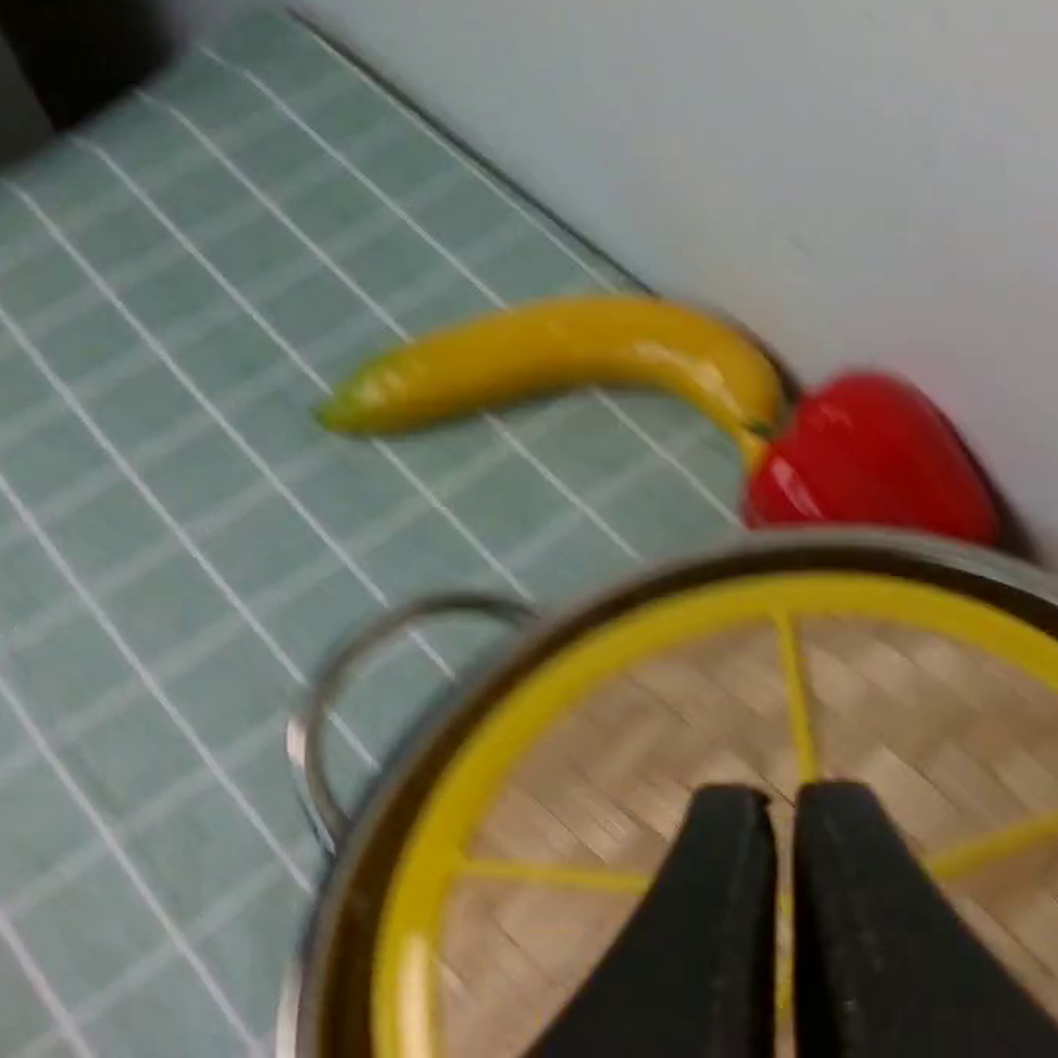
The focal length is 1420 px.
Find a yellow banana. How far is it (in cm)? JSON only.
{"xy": [586, 340], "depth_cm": 55.1}
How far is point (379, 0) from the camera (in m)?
0.621
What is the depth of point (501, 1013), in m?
0.344
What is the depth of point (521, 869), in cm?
36.2
